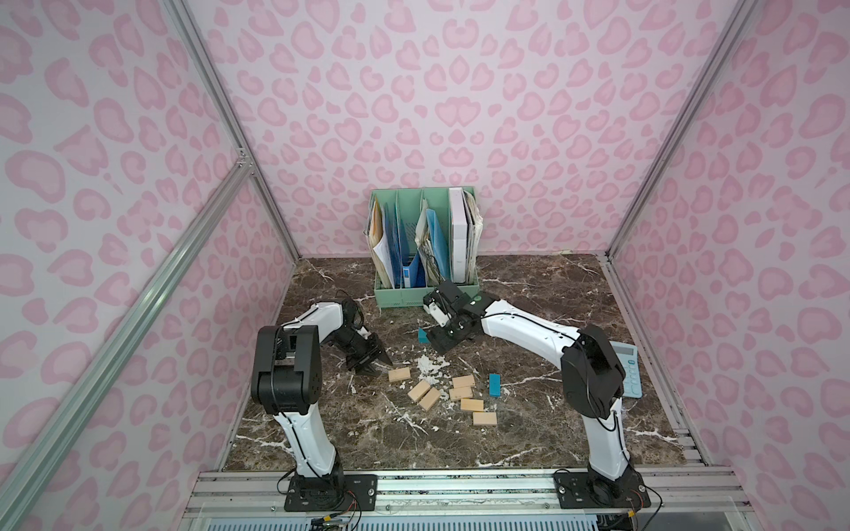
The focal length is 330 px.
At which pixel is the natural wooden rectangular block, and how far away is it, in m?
(399, 374), 0.928 m
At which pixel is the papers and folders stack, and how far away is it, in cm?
(453, 255), 105.4 cm
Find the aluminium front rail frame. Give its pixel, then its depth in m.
(218, 494), 0.762 m
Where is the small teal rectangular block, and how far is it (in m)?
(495, 379), 0.922 m
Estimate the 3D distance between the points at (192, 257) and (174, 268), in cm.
5.5
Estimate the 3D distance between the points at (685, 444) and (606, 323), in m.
0.359
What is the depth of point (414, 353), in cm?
98.4
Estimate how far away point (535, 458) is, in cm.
80.0
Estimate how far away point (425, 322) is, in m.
1.050
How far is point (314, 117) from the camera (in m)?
0.896
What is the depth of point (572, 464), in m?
0.791
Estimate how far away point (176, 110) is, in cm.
72.5
